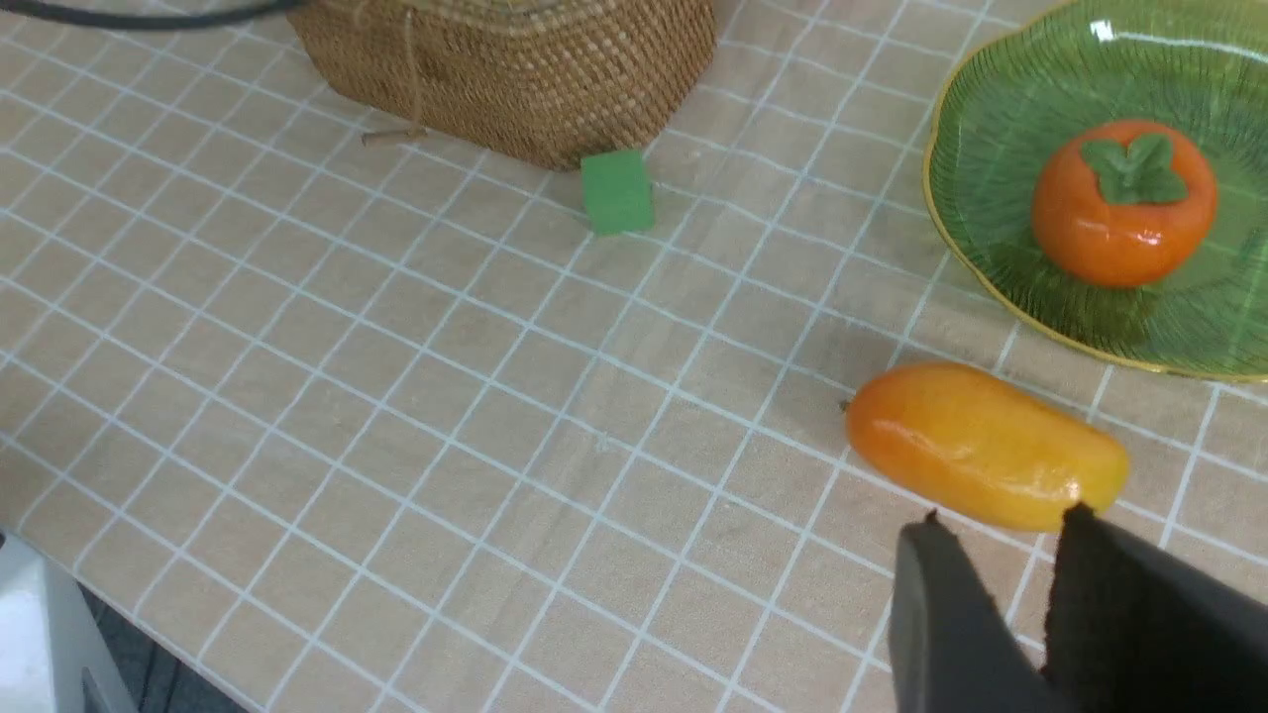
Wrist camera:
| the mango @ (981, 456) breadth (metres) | 0.062 |
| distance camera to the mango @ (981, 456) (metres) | 0.394 |
